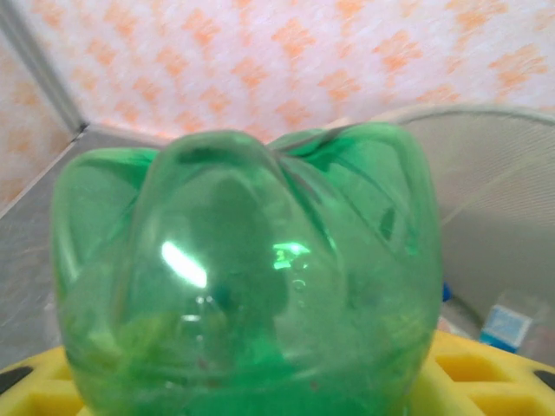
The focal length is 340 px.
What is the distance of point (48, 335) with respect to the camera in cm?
45.3

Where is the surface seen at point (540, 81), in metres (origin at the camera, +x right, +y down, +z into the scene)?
(0.318, -0.151, 0.412)

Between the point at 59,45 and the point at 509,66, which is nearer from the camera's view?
the point at 509,66

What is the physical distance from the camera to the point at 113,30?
55.3 cm

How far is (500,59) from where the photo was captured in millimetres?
407

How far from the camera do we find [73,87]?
0.690 m

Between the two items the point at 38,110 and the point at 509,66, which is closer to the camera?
the point at 509,66

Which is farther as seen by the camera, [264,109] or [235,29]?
[264,109]

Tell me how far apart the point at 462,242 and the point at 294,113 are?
32.7cm

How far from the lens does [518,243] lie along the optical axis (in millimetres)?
329

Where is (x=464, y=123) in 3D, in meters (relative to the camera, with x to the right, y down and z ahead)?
(0.150, -0.067, 0.275)

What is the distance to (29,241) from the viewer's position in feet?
1.796

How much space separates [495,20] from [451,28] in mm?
45

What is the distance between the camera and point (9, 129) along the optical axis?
63.2cm

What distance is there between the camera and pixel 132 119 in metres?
0.707

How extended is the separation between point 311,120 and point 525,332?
40.5 centimetres

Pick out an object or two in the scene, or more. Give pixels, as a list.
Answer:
- green bottle (244, 277)

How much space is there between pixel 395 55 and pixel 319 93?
12.2 centimetres
